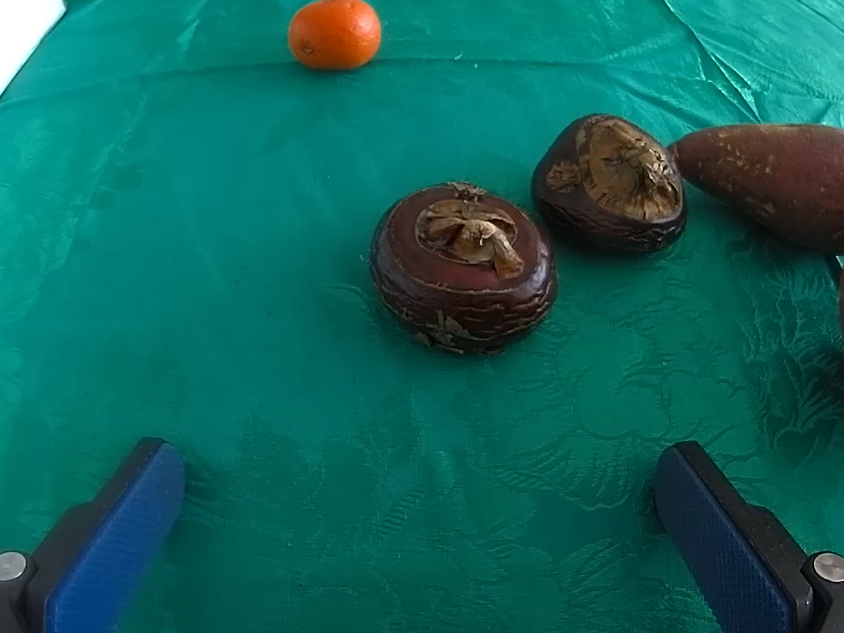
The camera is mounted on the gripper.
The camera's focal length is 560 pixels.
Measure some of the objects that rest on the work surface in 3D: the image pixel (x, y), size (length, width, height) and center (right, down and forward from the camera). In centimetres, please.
1. brown water chestnut: [462, 266], [3.9, 3.3, 2.4], [0.9, -0.8, 12.6] cm

